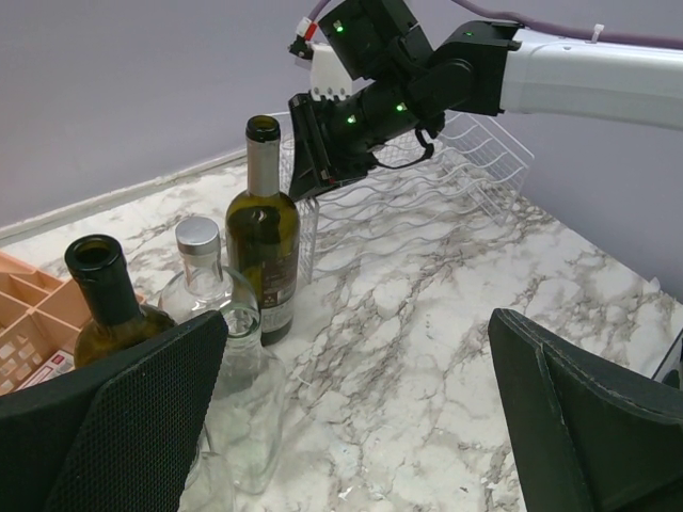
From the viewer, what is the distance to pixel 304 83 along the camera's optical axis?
0.86 metres

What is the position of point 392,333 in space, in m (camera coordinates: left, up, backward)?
(-0.069, -0.104, -0.615)

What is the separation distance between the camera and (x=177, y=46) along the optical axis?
0.67 m

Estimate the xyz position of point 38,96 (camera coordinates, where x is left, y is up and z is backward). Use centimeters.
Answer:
(37.0, 19.6, -59.6)

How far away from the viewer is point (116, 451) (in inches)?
3.53

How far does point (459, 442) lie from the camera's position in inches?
20.49

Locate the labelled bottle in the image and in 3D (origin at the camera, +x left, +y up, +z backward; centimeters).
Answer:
[263,235], at (7.4, 2.0, -45.1)

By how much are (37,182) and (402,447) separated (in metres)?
0.59

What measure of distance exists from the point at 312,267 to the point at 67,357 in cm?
30.6

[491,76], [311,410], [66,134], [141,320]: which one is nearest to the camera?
[141,320]

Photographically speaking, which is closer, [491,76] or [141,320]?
[141,320]

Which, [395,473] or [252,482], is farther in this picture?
[395,473]

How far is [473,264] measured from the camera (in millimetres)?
724

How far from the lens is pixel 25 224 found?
2.189 ft

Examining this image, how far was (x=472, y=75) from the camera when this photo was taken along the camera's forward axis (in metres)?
0.36

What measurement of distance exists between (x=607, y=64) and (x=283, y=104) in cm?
63.6

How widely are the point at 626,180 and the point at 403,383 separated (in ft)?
1.75

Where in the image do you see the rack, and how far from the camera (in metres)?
(425, 176), 0.868 metres

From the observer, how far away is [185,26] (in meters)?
0.66
